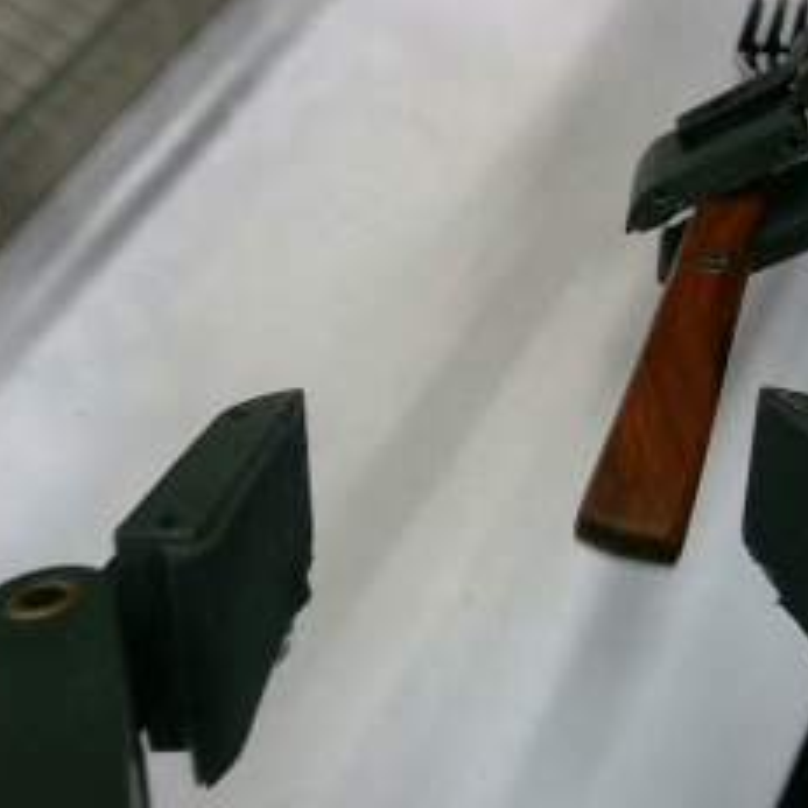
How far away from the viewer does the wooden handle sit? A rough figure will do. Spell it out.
Twelve centimetres.
